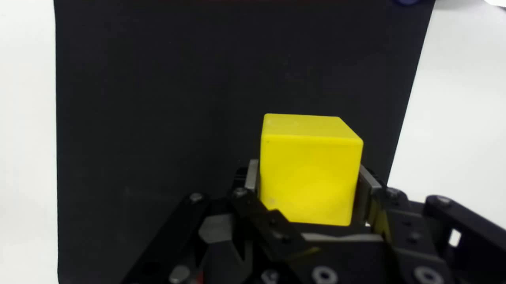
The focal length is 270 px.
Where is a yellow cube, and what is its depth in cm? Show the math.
Pixel: (311, 145)
Endpoints: (260, 165), (357, 172)
Size in pixels = √((357 - 260)² + (172 - 165)²) = 97 px
Real size ≈ 5.1 cm
Depth = focal length · real size / size in pixels = 270 · 5.1 / 97 = 14.2 cm
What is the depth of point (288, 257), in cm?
7.8
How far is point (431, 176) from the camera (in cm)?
25.6
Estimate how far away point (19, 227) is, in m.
0.359
